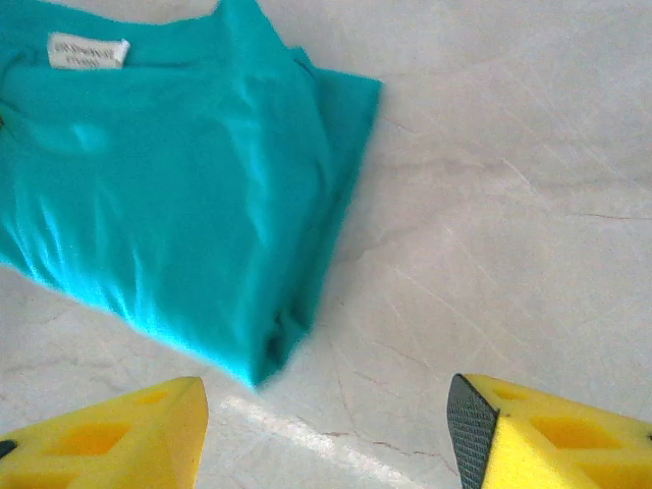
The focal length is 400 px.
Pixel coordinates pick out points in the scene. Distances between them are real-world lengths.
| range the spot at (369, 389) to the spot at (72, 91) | 19 centimetres |
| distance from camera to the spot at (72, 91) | 18 centimetres |
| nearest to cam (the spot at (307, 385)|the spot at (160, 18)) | the spot at (307, 385) |
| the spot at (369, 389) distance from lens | 18 centimetres |
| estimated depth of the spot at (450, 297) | 16 centimetres |
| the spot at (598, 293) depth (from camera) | 14 centimetres |
